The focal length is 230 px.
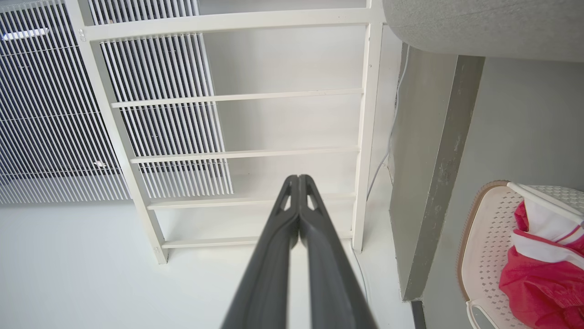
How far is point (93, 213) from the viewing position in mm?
1005

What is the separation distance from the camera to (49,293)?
2.871 ft

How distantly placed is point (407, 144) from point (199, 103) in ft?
2.346

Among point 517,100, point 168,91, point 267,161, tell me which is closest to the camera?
point 517,100

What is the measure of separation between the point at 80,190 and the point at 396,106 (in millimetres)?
1373

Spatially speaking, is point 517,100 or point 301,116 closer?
point 517,100

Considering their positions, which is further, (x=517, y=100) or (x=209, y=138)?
(x=209, y=138)

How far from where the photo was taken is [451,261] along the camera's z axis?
65.1cm

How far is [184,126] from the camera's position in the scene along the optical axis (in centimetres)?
79.8

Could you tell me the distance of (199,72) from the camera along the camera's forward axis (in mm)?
732

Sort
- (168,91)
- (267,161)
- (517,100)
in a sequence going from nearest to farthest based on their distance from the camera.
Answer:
(517,100), (168,91), (267,161)

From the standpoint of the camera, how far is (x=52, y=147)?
33.85 inches

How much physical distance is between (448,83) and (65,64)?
1.188m

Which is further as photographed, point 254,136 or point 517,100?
point 254,136

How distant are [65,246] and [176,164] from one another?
2.224 feet

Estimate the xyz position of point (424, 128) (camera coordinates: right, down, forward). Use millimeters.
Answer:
(376, -99, 632)

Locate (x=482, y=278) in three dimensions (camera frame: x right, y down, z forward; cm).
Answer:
(38.0, 23.0, 43.0)

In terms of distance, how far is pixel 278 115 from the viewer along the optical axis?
95.7 centimetres

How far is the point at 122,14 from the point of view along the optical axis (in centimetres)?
61.8

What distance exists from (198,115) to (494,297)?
3.051ft

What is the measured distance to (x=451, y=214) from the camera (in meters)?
0.640

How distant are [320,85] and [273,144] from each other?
0.318 m

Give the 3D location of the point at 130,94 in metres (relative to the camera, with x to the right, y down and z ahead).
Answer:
(-0.544, -0.233, 0.735)
